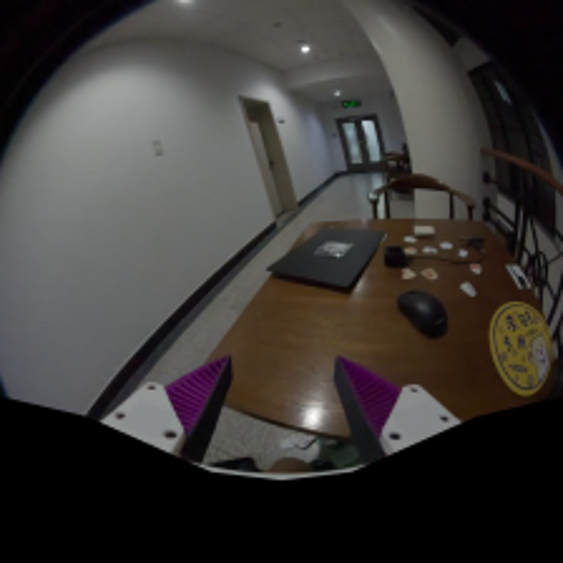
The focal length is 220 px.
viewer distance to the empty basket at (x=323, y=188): not in this picture
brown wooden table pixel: (x=327, y=340)
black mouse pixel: (x=423, y=312)
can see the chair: true
